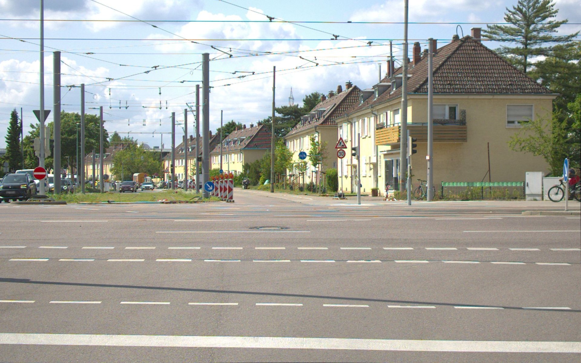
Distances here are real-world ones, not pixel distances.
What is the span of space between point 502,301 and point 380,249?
5.45m

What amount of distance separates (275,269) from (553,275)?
149 inches

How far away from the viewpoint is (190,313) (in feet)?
34.0

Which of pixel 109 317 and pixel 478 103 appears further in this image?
pixel 478 103

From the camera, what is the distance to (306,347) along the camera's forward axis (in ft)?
28.4

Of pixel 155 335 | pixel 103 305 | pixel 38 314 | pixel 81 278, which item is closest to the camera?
pixel 155 335

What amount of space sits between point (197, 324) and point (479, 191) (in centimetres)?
4449

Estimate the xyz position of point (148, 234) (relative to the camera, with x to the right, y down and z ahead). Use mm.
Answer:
(-2659, 1074, 19684)

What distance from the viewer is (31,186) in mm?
57997

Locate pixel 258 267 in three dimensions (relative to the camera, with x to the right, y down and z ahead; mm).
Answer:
(-424, 1267, 14706)

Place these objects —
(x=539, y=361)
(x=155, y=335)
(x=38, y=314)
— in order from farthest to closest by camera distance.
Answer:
1. (x=38, y=314)
2. (x=155, y=335)
3. (x=539, y=361)

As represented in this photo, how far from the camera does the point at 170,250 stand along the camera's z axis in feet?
54.8

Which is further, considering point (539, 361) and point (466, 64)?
point (466, 64)

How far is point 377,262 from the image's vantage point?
1521cm

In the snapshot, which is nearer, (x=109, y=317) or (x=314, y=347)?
(x=314, y=347)

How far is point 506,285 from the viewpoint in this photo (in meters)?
13.0

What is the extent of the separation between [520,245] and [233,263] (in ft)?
18.4

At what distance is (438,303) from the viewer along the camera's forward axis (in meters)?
11.5

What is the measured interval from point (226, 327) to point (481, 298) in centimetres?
360

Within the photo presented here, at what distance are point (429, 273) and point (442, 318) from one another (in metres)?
3.50

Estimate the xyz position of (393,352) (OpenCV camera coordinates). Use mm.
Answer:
(865, 1434, 8571)

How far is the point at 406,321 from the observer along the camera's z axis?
10.2 metres

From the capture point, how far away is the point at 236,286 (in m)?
12.5
